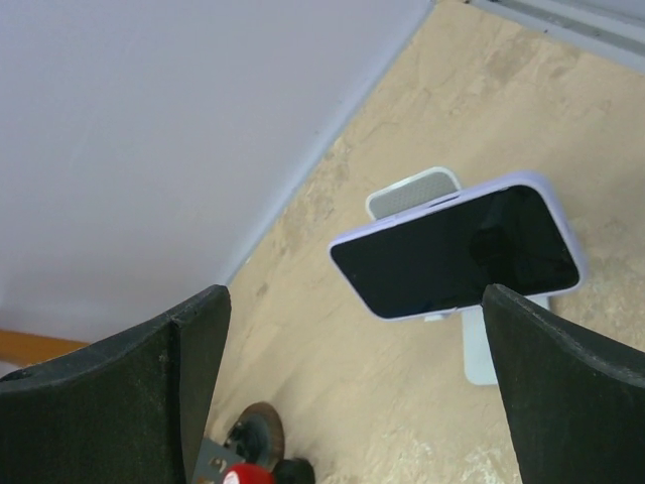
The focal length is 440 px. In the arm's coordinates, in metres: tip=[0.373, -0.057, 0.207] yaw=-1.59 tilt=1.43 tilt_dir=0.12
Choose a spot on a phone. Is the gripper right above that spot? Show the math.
Phone: at (419, 261)
Where the gripper would land: (578, 375)
Gap right in the image ≈ -0.044 m
Gap up in the image ≈ 0.061 m
Image right, in the arm's axes = (cos(yaw), sin(yaw)) = (cos(-1.59), sin(-1.59)) = (-0.019, -1.000)
Image up, in the arm's axes = (-sin(yaw), cos(yaw)) = (1.000, -0.019)
Move = gap right × image right + gap up × image up = -0.044 × (-0.019, -1.000) + 0.061 × (1.000, -0.019) = (0.062, 0.043) m
New position = tip + move = (0.373, -0.057) + (0.062, 0.043) = (0.435, -0.014) m
Distance to move = √(0.062² + 0.043²) = 0.075 m
Lined up (within 0.02 m)? 0.075 ≥ 0.02, so no
